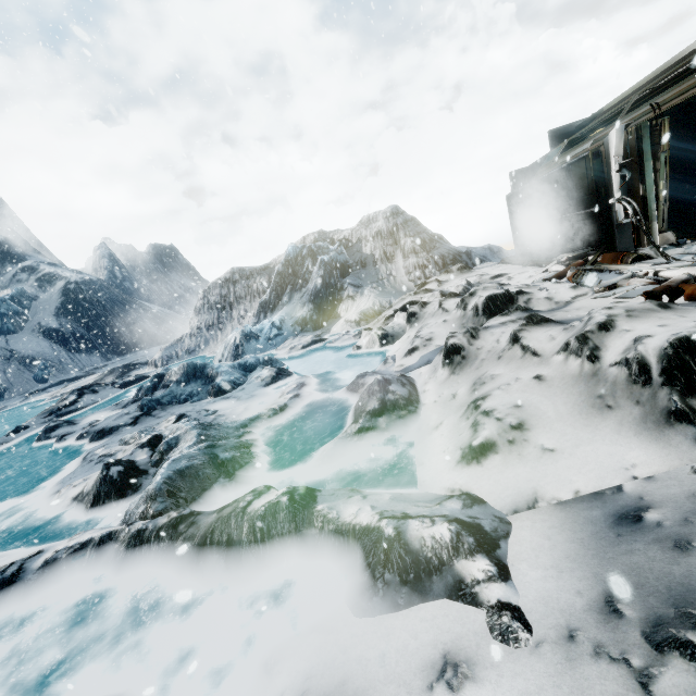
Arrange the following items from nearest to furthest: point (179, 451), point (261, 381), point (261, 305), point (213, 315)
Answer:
point (179, 451) < point (261, 381) < point (261, 305) < point (213, 315)

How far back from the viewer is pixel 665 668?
1659 mm

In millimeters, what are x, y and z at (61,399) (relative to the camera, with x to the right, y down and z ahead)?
(-13728, 2475, 16672)

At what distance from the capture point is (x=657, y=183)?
740 centimetres

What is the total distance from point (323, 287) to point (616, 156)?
560 inches

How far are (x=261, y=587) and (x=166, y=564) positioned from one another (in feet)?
4.77

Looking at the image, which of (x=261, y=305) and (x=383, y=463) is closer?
(x=383, y=463)

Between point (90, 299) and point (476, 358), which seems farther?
point (90, 299)

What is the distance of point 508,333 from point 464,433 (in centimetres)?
233

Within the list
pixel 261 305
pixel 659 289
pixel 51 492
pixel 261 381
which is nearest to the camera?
pixel 659 289

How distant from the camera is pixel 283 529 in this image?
4.00 m

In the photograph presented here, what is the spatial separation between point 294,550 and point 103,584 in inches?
101

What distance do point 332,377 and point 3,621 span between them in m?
7.45

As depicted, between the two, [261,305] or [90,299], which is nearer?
[261,305]

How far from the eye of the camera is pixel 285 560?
381cm

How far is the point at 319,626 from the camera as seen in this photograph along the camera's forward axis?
301 cm

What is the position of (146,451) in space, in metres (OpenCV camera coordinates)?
(-4.23, 2.18, 7.29)

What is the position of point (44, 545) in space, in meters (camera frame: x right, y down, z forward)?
(-4.87, 3.16, 5.57)

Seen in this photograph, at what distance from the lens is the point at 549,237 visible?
1238 cm

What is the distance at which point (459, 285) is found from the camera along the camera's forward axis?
11711mm

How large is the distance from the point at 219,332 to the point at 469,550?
24.0 metres

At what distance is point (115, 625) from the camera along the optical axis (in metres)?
3.81

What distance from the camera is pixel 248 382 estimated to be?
11016mm
